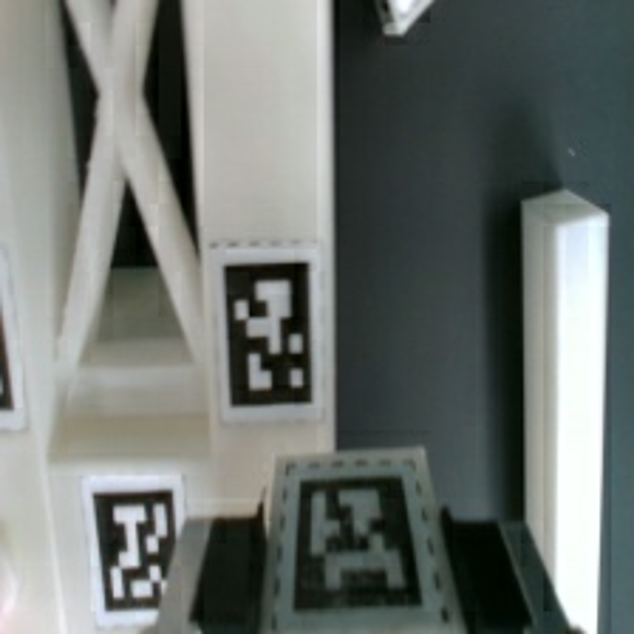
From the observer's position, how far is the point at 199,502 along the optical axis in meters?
0.113

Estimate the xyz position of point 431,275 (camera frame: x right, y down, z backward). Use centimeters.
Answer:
(5.1, -0.9, -20.9)

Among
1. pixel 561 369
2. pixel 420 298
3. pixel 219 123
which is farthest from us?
pixel 420 298

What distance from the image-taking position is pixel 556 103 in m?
0.197

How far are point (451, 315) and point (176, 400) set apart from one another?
0.455 feet

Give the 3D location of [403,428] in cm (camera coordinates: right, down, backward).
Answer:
(4.1, 3.3, -22.1)

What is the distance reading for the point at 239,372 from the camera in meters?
0.107

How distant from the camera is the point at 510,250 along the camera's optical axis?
8.18 inches

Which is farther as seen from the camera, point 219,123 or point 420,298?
point 420,298

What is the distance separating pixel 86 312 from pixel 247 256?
0.045 meters

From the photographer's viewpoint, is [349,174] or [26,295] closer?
[26,295]

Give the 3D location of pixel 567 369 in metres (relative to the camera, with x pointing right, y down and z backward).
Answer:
(0.102, 0.013, -0.186)

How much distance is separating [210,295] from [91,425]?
1.57 inches

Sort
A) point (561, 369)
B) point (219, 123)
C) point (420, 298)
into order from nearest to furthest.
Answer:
point (219, 123)
point (561, 369)
point (420, 298)

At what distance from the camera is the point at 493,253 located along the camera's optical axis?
0.208 m

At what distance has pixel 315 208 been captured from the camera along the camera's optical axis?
0.331ft

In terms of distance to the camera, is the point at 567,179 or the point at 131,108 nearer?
the point at 131,108

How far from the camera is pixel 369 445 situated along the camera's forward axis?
222mm

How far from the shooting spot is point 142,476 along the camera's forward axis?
0.364 feet

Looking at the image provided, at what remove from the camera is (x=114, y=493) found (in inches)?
4.40

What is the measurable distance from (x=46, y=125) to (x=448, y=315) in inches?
6.52

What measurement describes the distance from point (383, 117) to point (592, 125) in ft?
0.307

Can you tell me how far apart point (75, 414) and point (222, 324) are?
0.044m
